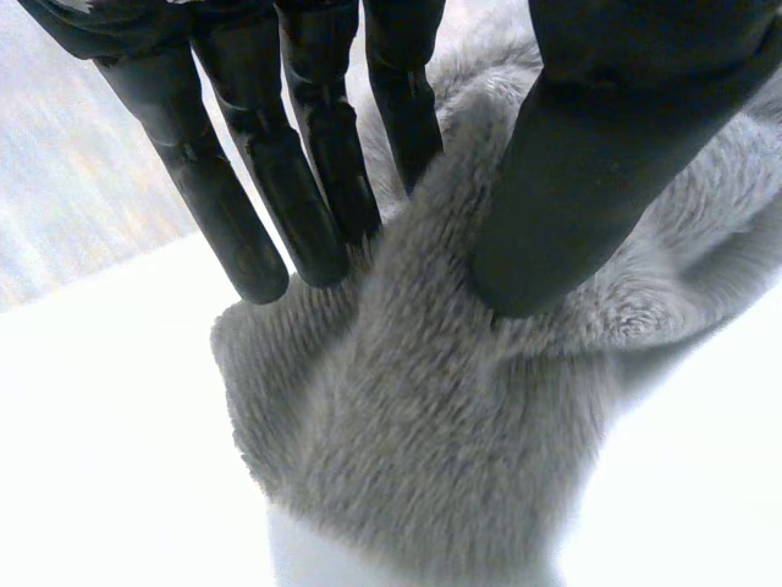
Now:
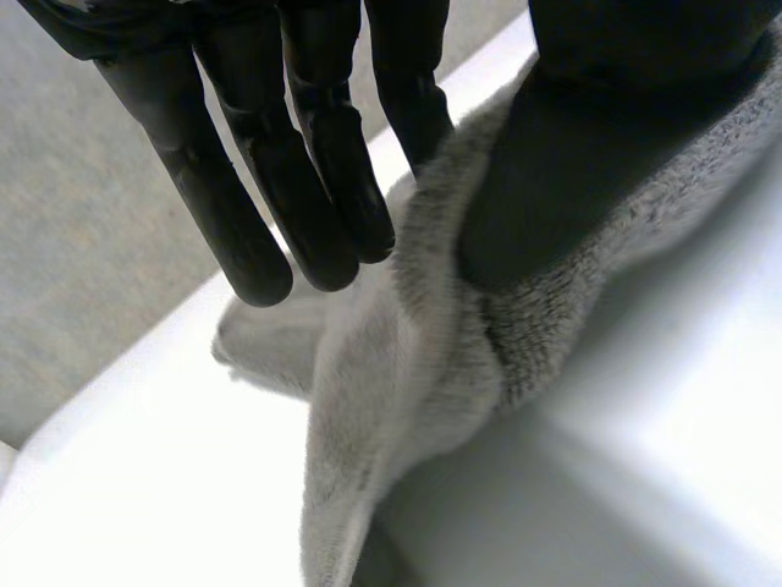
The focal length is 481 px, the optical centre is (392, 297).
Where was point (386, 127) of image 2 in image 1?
hidden
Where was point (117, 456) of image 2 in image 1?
[29, 391]
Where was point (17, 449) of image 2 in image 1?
out of view
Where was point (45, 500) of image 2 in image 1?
out of view
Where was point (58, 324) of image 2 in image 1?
[39, 247]
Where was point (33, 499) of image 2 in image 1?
out of view
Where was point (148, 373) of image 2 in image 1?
[101, 320]
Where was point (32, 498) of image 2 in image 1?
out of view
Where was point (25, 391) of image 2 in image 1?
out of view
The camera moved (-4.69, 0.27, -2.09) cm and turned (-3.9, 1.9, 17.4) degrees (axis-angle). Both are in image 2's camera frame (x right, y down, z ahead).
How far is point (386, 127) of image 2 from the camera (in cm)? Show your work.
Same point in image 1: hidden, so can't triangulate
Depth ≈ 75.1 cm
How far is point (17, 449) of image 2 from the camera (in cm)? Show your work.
Same point in image 1: out of view, so can't triangulate
Depth ≈ 62.5 cm
